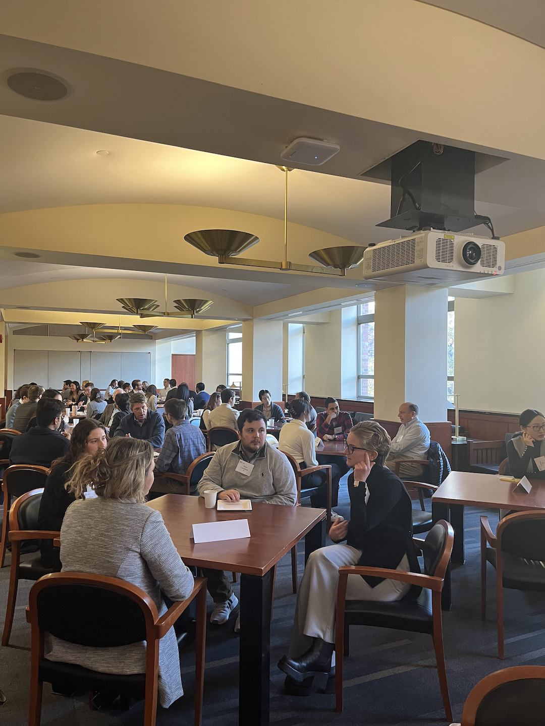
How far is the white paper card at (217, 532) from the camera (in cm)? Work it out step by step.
Edge pixels: (193, 534), (248, 527)
Real size ≈ 24.9 cm
Size in the image = √((248 - 193)² + (534 - 527)²) = 55 px
Focal length ≈ 510 px
Distance = focal length × real size / size in the image = 510 × 24.9 / 55 = 230.9 cm
